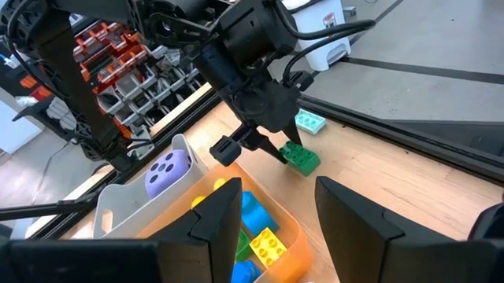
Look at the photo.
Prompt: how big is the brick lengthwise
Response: about 0.063 metres

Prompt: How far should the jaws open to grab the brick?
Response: about 0.035 metres

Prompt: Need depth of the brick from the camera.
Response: about 0.378 metres

